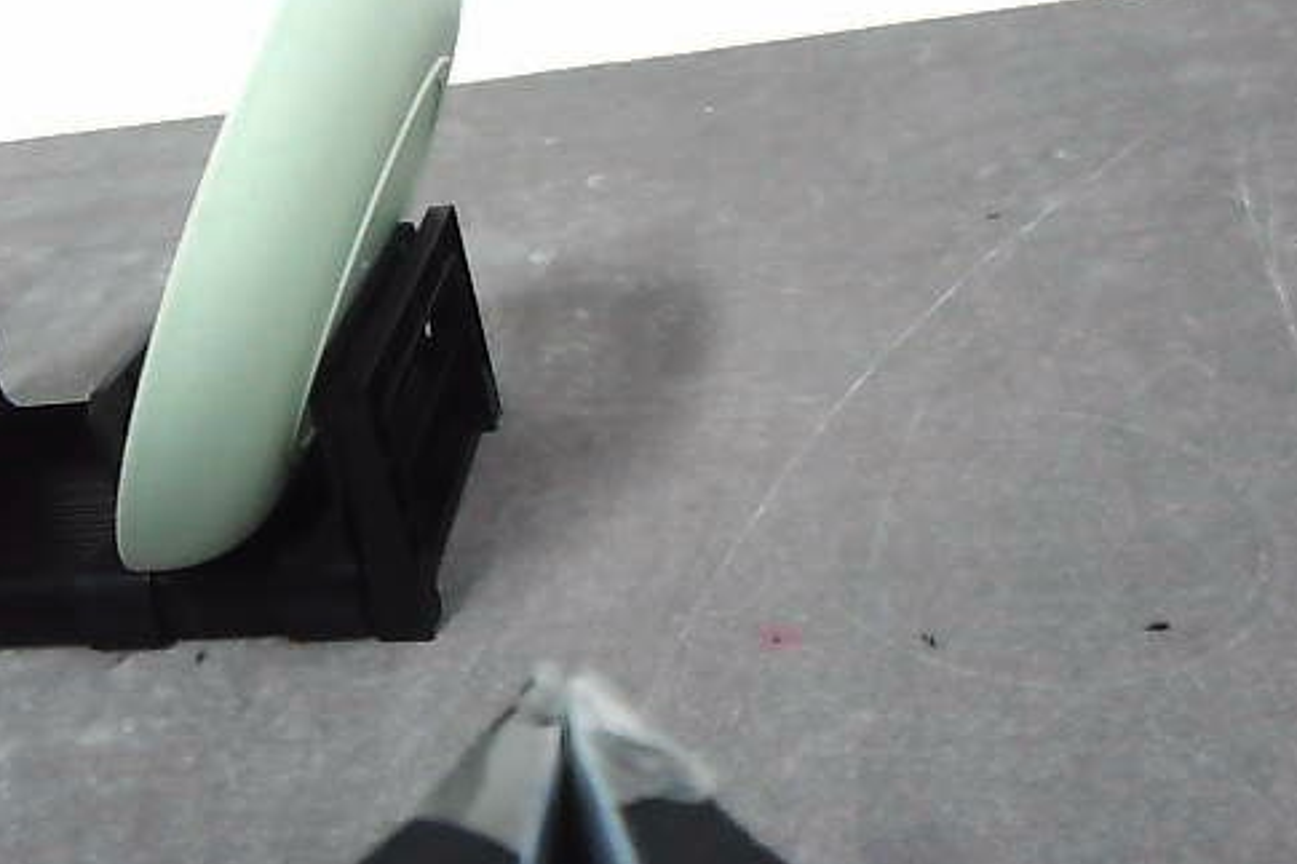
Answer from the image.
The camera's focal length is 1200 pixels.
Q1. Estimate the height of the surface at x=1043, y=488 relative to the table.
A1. Its height is 0.0 in.

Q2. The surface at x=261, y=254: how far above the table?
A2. Its height is 4.9 in.

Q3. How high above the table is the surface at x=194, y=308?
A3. It's 4.7 in up.

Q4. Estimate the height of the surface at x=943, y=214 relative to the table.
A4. It's 0.0 in up.

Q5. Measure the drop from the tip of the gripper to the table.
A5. The tips are 4.6 in up.

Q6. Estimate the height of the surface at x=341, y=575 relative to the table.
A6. It's 0.8 in up.

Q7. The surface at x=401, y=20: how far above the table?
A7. Its height is 6.0 in.

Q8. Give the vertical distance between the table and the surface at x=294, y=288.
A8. It's 4.5 in up.

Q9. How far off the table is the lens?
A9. It's 8.4 in up.

